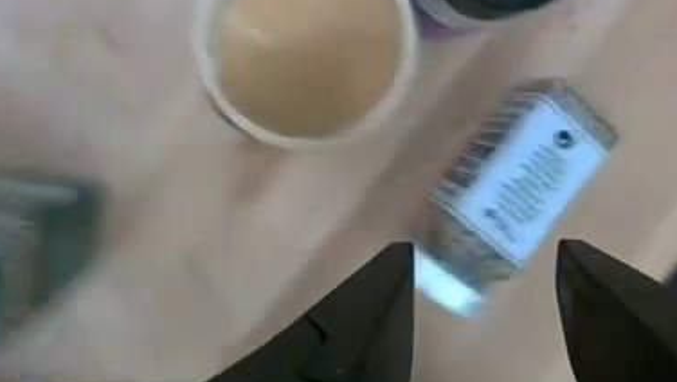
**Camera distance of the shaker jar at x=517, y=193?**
23.5 cm

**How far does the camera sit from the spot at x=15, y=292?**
17.6 cm

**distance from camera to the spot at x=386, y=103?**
15.7 cm

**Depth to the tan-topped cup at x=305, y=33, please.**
15.3 cm

